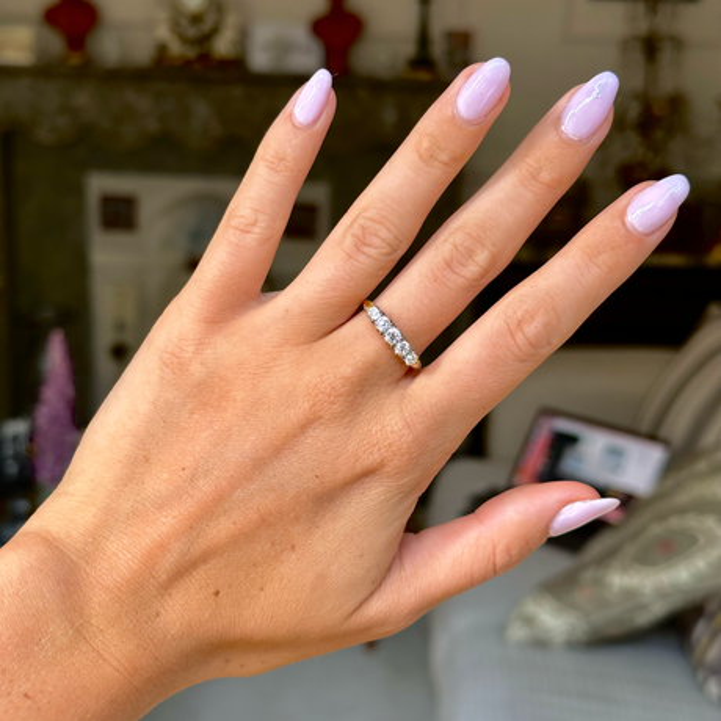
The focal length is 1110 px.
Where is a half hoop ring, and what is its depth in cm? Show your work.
Pixel: (392, 336)
Opposite edges: (365, 301), (419, 369)
Span in the image = sqrt((419 - 365)^2 + (369 - 301)^2) = 87 px
True span ≈ 1.9 cm
Distance = focal length * true span / span in the image = 1110 * 1.9 / 87 = 24.2 cm
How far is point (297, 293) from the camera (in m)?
0.24
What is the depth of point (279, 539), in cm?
24.6
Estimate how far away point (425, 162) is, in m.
0.24
